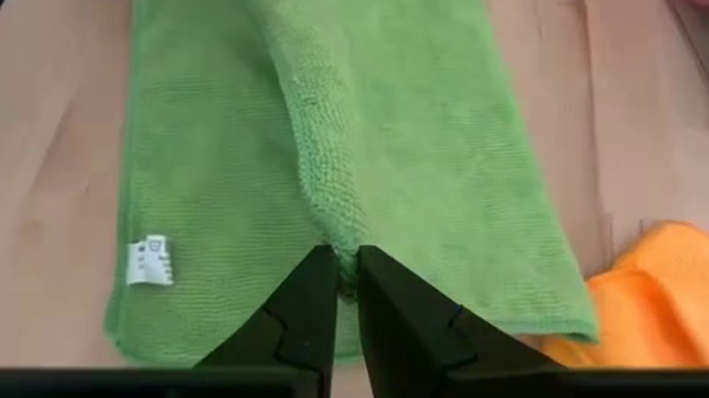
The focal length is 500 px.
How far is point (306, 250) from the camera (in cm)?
22.0
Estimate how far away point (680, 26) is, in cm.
31.0
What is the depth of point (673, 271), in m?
0.228
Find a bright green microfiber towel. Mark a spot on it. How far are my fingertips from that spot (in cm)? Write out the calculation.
Where the fingertips would meet: at (352, 263), depth: about 10.9 cm
Bright green microfiber towel: at (259, 167), depth: about 23.6 cm
Ahead = object depth - fingertip depth = 23.6 - 10.9 = 12.7 cm
Right of the fingertips: about -3.2 cm
Down from the fingertips: about -2.4 cm
Straight-line distance = sqrt(ahead^2 + right^2 + down^2) = sqrt(12.7^2 + (-3.2)^2 + (-2.4)^2) = 13.3 cm
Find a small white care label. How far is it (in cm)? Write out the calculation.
Position in the image: (149, 259)
Edges: (149, 235), (149, 282)
Apparent size = 282 - 235 = 47 px
True size: about 2.1 cm
Distance from the camera = focal length * true size / apparent size = 500 * 2.1 / 47 = 22.3 cm
